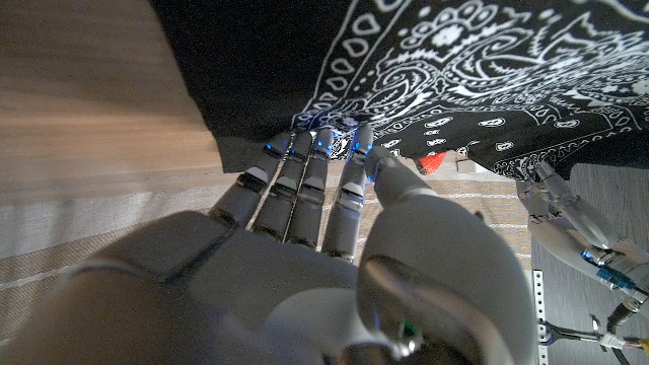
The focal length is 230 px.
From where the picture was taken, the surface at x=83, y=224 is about 53.5 centimetres away.
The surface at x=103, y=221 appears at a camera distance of 54.6 centimetres.
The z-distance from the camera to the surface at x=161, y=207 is 58.1 centimetres.
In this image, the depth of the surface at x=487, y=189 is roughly 91.0 centimetres.
